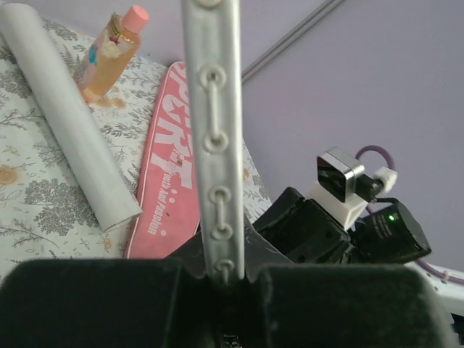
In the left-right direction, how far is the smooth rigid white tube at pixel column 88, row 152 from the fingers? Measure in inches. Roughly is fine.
9 inches left.
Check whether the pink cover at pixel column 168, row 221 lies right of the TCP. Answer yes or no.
No.
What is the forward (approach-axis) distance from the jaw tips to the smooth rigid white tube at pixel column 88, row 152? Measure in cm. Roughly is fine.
Roughly 22 centimeters.
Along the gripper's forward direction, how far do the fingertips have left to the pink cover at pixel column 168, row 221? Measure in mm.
Roughly 190 millimeters.
